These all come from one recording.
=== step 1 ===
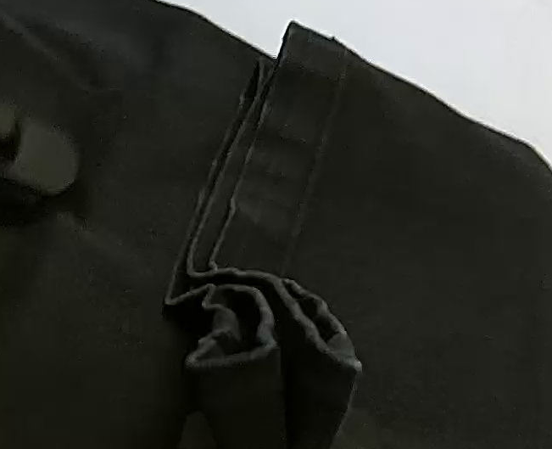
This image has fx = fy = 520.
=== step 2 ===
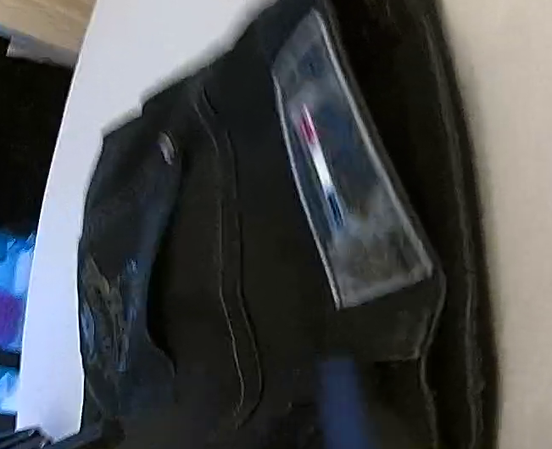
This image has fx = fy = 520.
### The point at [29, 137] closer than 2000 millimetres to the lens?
yes

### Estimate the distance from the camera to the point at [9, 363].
~1288 millimetres

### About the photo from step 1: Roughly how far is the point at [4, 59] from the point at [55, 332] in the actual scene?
~111 millimetres

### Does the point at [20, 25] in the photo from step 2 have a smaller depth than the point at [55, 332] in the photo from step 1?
no

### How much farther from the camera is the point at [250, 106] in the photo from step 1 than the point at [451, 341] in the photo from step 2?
64 millimetres

